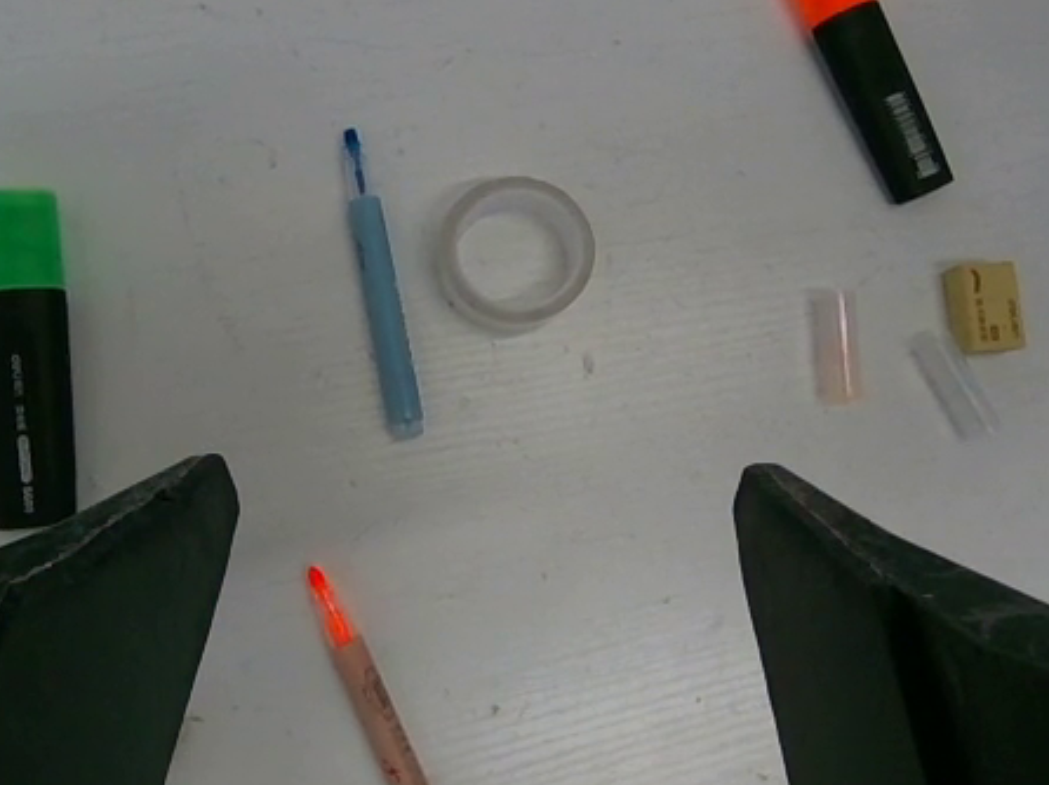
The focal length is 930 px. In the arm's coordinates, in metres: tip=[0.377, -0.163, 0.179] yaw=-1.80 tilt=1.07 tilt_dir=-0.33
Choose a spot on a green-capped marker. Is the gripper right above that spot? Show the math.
Green-capped marker: at (22, 344)
Spot straight below the gripper: (416, 512)
Offset right in the image ~ -0.122 m
Offset up in the image ~ 0.049 m
Image right, in the arm's axes = (cos(yaw), sin(yaw)) = (cos(-1.80), sin(-1.80)) = (-0.227, -0.974)
Image up, in the arm's axes = (-sin(yaw), cos(yaw)) = (0.974, -0.227)
Move = offset right * image right + offset up * image up = -0.122 * (-0.227, -0.974) + 0.049 * (0.974, -0.227) = (0.075, 0.108) m
Target = tip + move = (0.377, -0.163) + (0.075, 0.108) = (0.452, -0.055) m
Length of the move = sqrt(0.075**2 + 0.108**2) = 0.131 m
Lined up (within 0.02 m)? 0.131 >= 0.02, so no
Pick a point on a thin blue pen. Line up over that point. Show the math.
Thin blue pen: at (368, 215)
Spot straight below the gripper: (416, 512)
Offset right in the image ~ -0.020 m
Offset up in the image ~ 0.097 m
Image right, in the arm's axes = (cos(yaw), sin(yaw)) = (cos(-1.80), sin(-1.80)) = (-0.227, -0.974)
Image up, in the arm's axes = (-sin(yaw), cos(yaw)) = (0.974, -0.227)
Move = offset right * image right + offset up * image up = -0.020 * (-0.227, -0.974) + 0.097 * (0.974, -0.227) = (0.099, -0.003) m
Target = tip + move = (0.377, -0.163) + (0.099, -0.003) = (0.476, -0.166) m
Length of the move = sqrt(0.099**2 + (-0.003)**2) = 0.099 m
Lined up before the move (within 0.02 m)? 0.099 >= 0.02, so no
